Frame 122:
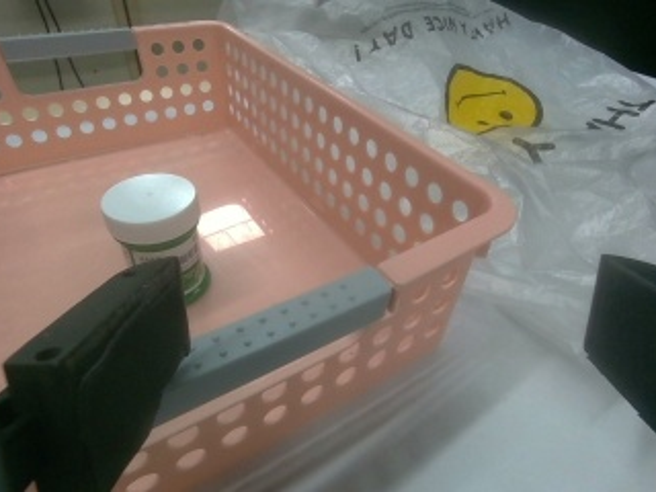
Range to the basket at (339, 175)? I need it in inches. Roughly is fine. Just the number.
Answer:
10
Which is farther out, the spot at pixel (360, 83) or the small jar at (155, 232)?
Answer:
spot at pixel (360, 83)
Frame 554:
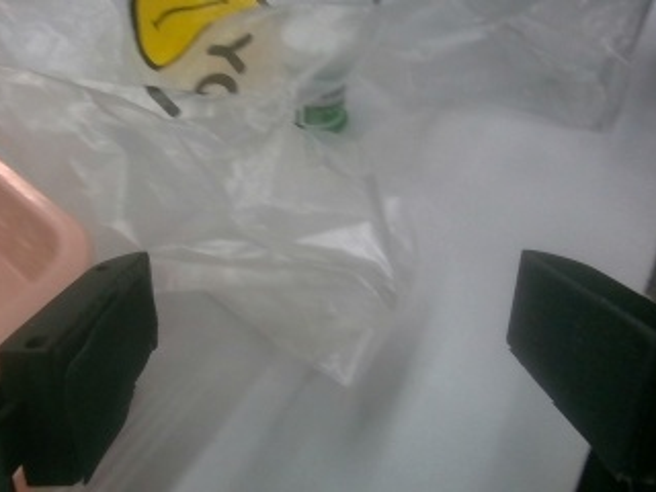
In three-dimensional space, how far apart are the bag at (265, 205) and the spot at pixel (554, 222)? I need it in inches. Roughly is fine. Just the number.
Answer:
6
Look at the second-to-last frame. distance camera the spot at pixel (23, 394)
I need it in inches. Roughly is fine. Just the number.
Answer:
2
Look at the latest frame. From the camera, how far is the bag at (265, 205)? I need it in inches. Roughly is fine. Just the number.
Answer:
9
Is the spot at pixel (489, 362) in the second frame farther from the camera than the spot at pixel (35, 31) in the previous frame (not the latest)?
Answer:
no
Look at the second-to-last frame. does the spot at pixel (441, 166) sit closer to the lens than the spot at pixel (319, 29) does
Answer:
yes
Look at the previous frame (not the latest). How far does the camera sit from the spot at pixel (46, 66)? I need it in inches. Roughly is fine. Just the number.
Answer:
51
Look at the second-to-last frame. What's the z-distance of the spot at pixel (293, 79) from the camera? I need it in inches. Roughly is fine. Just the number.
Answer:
10
